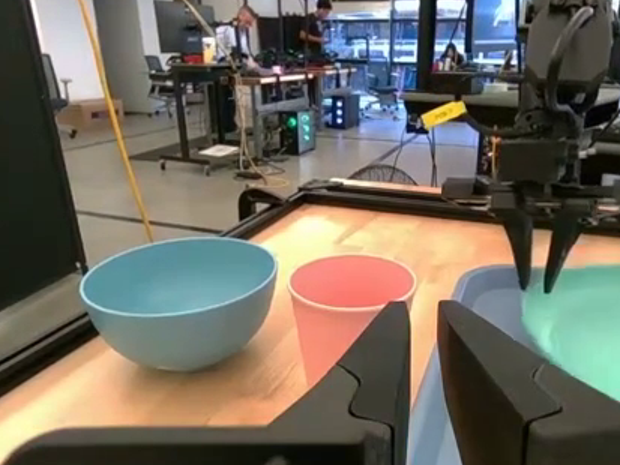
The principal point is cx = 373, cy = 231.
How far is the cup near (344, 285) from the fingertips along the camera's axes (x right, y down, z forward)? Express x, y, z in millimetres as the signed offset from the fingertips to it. -30, 19, 233
